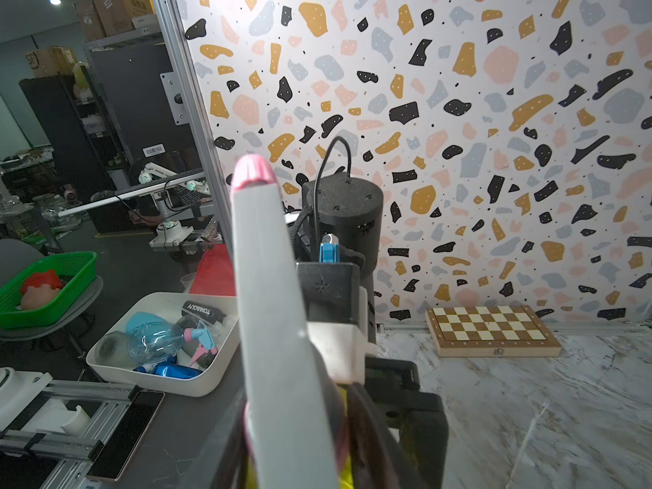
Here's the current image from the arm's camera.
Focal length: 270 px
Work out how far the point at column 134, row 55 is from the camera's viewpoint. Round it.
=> Approx. 24 inches.
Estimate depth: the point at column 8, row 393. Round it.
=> Approx. 22 inches.
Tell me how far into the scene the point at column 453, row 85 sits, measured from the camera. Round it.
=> Approx. 22 inches.
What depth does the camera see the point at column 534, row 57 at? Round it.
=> Approx. 21 inches.
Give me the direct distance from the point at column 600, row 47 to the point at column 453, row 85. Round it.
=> Approx. 9 inches.
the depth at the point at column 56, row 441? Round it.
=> Approx. 21 inches.
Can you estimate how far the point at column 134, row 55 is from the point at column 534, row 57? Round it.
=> Approx. 33 inches.
